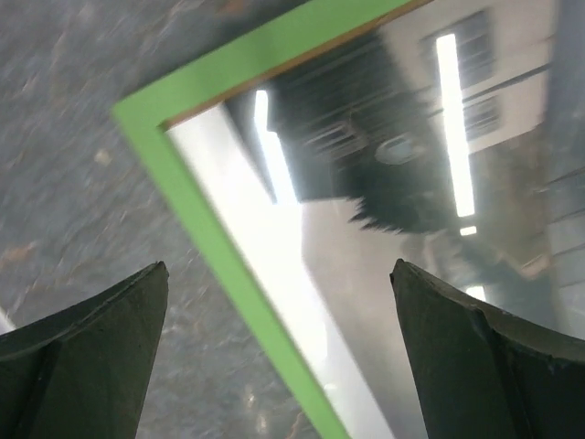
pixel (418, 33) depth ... 0.216 m
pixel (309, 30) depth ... 0.217 m
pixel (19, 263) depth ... 0.299 m
